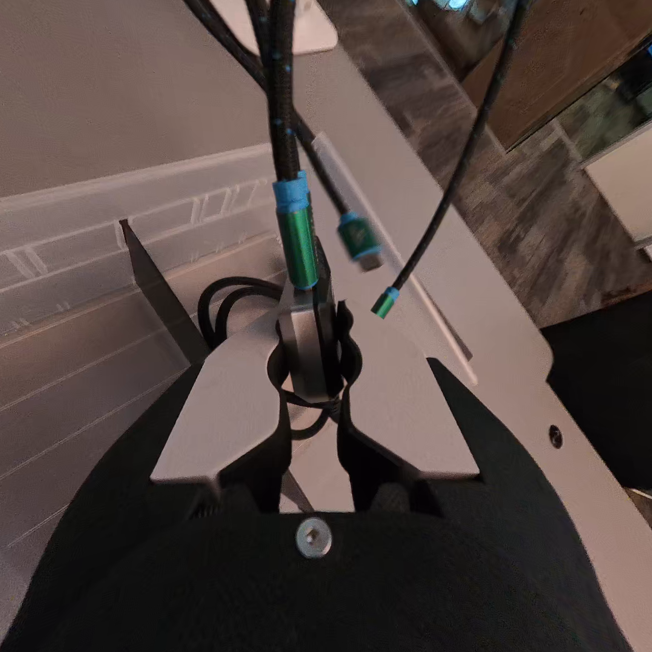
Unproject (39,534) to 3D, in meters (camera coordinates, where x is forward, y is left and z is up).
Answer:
(0.168, 0.163, -0.118)

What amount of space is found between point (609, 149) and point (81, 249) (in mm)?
4027

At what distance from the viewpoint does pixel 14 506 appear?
166mm

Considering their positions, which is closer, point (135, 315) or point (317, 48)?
point (135, 315)

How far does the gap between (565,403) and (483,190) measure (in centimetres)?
174.7

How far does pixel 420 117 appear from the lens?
6.028 feet

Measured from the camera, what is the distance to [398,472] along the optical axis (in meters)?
0.065

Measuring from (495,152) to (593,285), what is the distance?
1.248 metres

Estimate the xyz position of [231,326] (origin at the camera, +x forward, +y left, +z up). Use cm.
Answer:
(25.0, 7.9, 0.0)

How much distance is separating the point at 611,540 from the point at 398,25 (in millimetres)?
2776

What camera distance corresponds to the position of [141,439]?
0.070 m

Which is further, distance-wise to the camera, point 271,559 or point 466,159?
point 466,159

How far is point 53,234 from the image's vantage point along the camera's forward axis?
140 mm

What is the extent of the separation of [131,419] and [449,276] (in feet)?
1.259

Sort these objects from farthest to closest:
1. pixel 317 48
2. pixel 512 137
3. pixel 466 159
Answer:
1. pixel 512 137
2. pixel 317 48
3. pixel 466 159

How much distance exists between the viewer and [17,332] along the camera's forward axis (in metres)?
0.186

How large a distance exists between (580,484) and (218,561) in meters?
0.624

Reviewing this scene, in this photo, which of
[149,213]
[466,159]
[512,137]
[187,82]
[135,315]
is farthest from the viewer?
[512,137]

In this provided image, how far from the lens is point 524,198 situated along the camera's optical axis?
2215mm

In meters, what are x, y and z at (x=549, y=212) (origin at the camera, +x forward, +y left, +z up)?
(2.347, -1.689, 0.856)

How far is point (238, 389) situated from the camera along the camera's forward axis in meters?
0.084

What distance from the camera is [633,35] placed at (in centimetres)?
160.8

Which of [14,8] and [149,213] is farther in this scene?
[14,8]
